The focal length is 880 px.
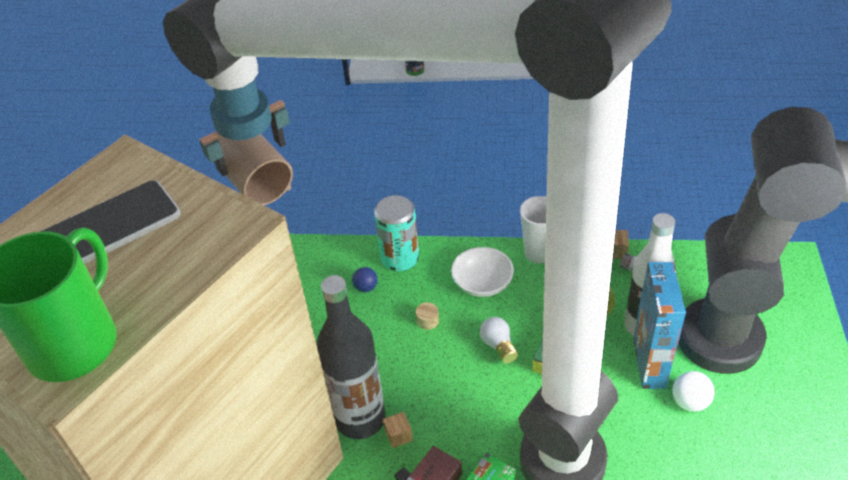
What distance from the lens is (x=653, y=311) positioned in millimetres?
1205

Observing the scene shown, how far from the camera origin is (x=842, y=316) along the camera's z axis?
83.99 inches

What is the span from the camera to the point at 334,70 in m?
2.957

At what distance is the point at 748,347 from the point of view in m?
1.301

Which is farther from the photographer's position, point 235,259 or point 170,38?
point 170,38

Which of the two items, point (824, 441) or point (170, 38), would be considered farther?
point (824, 441)

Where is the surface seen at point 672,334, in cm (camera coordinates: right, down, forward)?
(34.2, 13.0, 120.5)

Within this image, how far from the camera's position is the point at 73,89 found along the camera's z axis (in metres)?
2.967

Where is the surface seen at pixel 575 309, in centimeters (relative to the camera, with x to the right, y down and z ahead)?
(16.1, 7.4, 93.2)

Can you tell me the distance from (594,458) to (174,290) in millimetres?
636

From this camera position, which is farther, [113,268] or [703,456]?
[703,456]

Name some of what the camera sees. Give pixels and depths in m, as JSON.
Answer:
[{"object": "cup", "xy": [534, 230], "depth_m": 1.419}, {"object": "cylinder", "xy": [427, 316], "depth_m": 1.389}]

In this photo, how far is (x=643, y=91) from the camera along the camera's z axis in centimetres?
278.3

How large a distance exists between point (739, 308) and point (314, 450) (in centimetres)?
61.3

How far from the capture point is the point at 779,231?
1.121 m

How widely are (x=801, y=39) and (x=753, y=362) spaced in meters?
1.988

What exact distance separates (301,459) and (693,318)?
629 millimetres

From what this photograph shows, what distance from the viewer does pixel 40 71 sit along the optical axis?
10.014 ft
